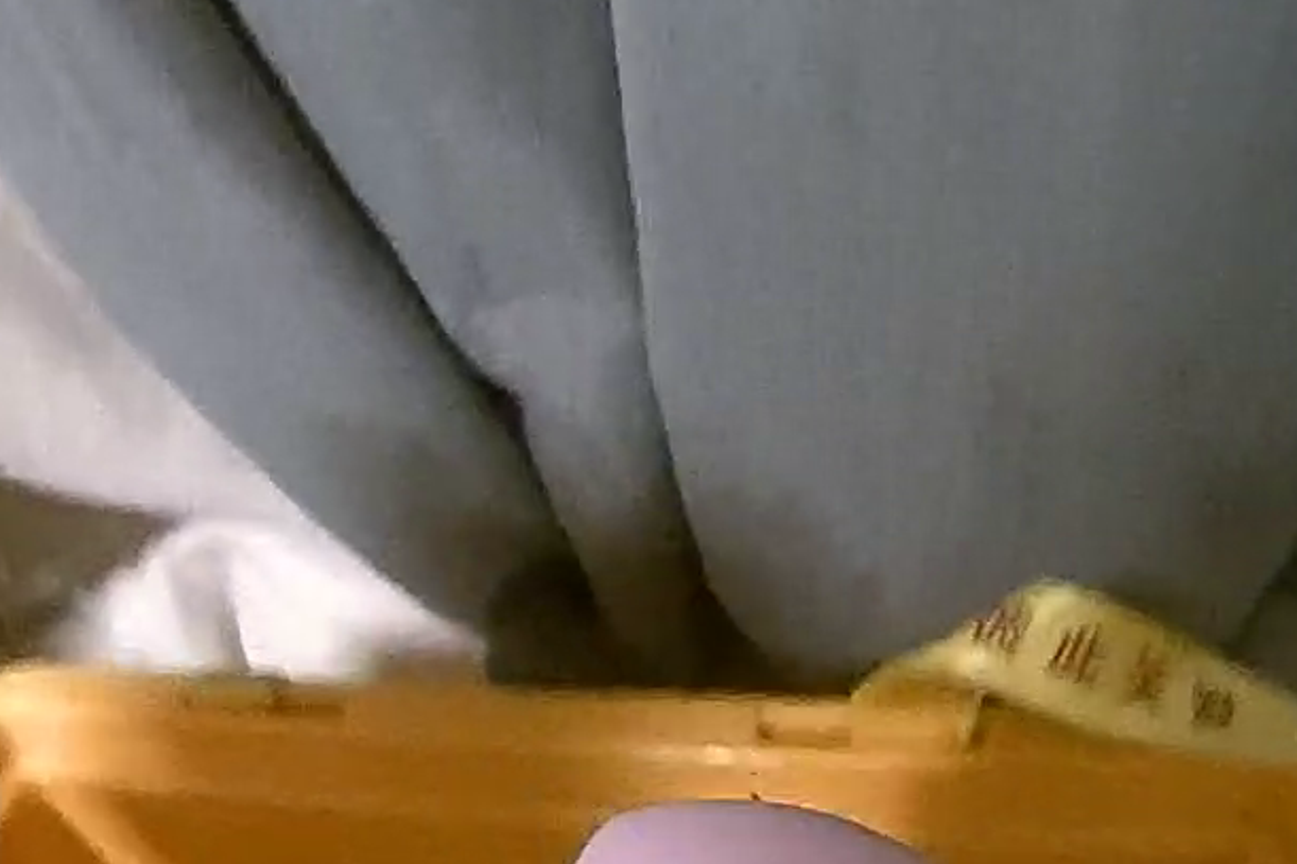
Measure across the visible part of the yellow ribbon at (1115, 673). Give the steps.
Physical span ≈ 2.1 cm
Endpoints: (1105, 736), (1127, 606)
Span in the image = √((1127 − 1105)² + (736 − 606)²) = 132 px
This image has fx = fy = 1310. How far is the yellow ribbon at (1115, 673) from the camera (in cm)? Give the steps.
Depth = focal length × physical span / span in the image = 1310 × 2.1 / 132 = 20.8 cm
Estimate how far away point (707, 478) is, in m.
0.272
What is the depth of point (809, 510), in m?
0.262
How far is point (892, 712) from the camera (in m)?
0.220
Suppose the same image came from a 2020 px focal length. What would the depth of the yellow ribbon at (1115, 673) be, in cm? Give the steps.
Depth = focal length × physical span / span in the image = 2020 × 2.1 / 132 = 32.1 cm
